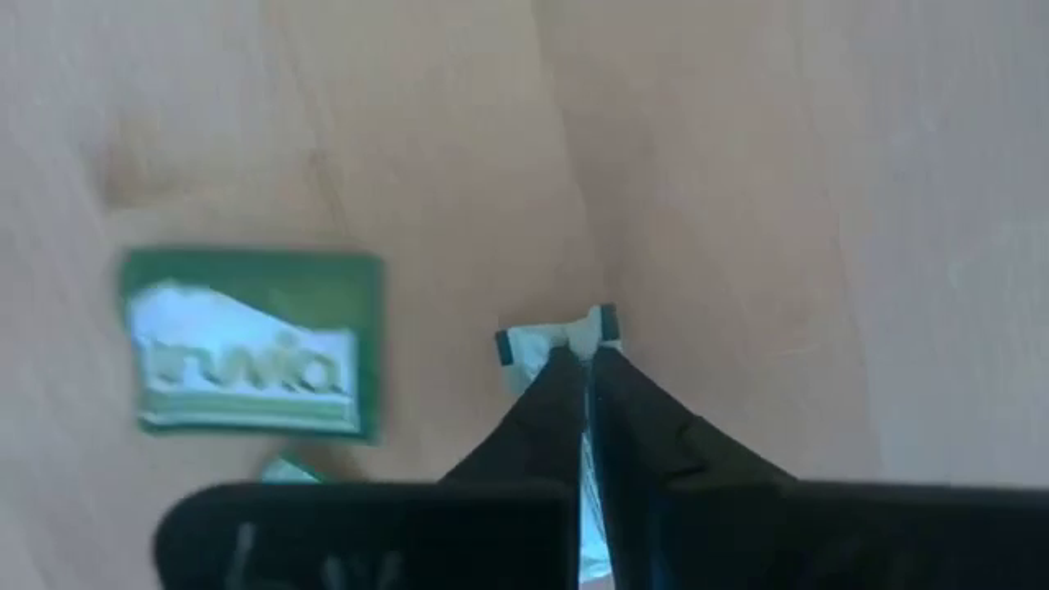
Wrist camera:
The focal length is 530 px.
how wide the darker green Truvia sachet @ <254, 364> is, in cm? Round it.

5

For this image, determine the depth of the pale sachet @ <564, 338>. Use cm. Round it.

11

